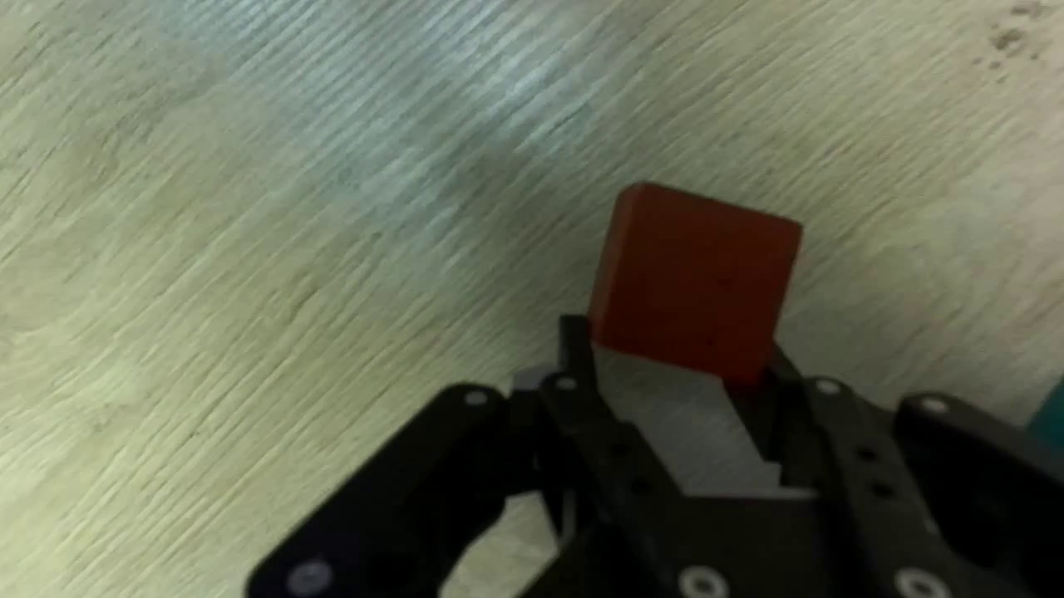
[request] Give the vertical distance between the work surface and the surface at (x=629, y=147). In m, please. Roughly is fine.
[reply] ~0.00 m.
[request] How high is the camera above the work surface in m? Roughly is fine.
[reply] ~0.19 m.
